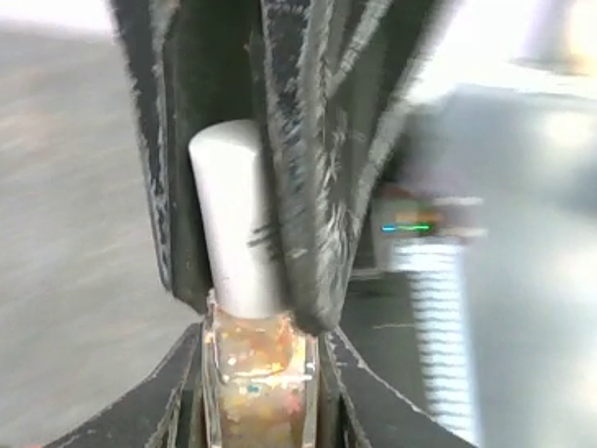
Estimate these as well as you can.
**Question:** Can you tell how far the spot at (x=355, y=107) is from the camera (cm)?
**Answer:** 11.7 centimetres

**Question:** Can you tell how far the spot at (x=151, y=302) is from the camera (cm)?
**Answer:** 52.9 centimetres

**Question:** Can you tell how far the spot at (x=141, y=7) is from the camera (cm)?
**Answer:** 9.5 centimetres

